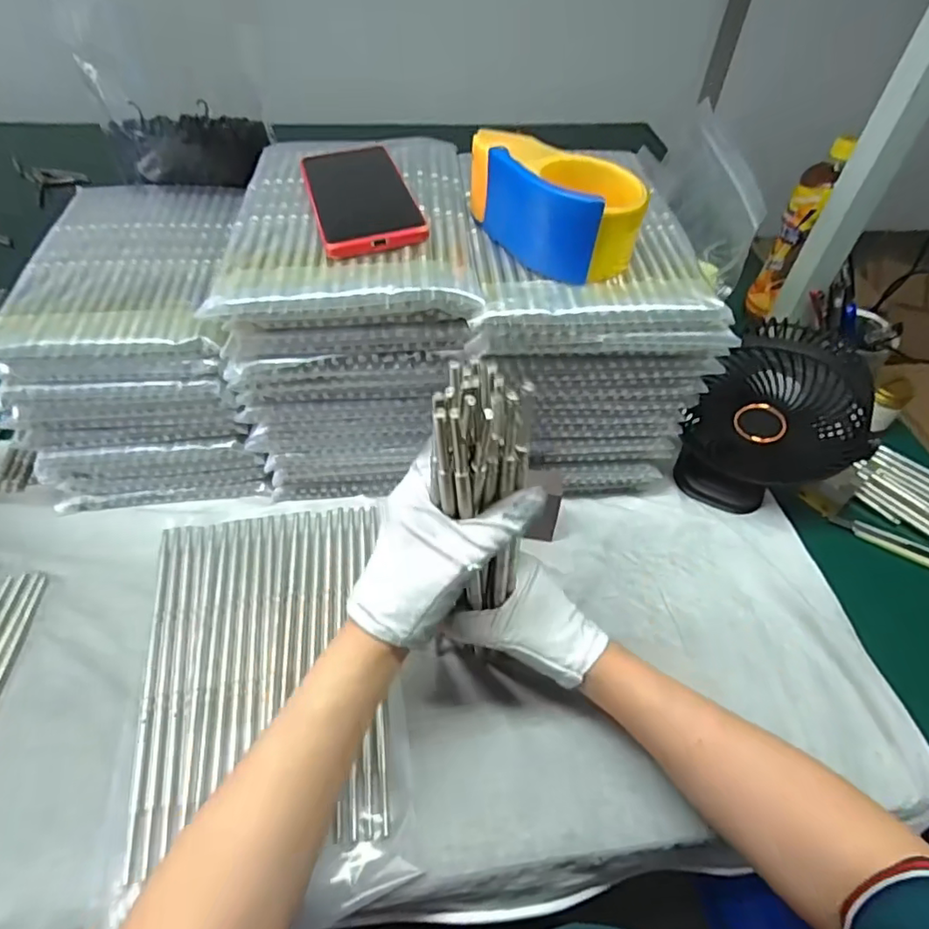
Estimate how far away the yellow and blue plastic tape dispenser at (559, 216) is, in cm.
41.2
